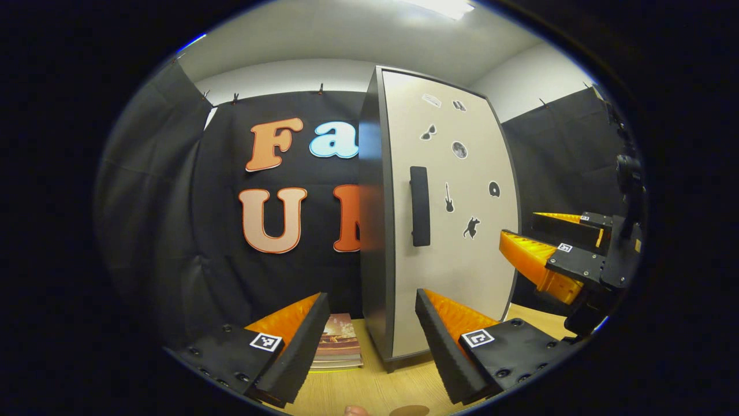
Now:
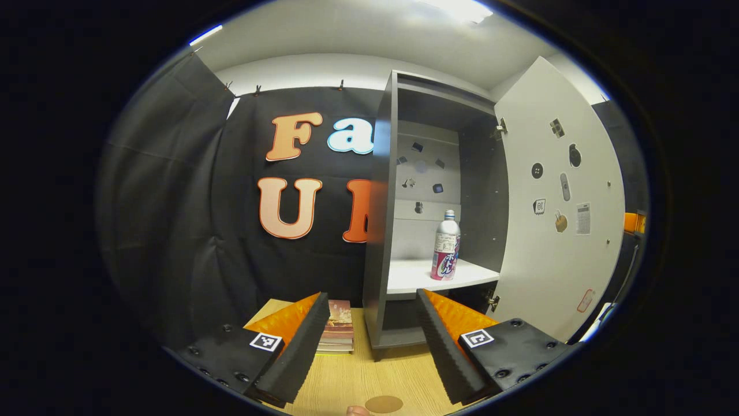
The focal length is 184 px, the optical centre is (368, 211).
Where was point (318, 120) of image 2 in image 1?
[299, 126]
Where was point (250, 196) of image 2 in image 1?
[232, 210]
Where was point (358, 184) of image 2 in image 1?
[345, 190]
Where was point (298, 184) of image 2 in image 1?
[281, 194]
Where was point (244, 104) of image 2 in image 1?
[221, 113]
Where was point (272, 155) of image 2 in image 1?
[252, 165]
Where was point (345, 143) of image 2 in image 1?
[328, 148]
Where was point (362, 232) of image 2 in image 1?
[354, 240]
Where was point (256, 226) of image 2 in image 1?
[240, 242]
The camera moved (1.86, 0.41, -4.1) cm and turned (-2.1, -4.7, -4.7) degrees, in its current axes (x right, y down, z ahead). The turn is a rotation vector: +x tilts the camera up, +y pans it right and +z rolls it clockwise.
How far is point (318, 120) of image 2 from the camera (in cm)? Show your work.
Match in image 1: (299, 126)
Lens distortion: too large to triangulate
Depth ≈ 79.3 cm
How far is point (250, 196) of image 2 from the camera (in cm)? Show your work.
Match in image 1: (232, 210)
Lens distortion: too large to triangulate
Depth ≈ 75.4 cm
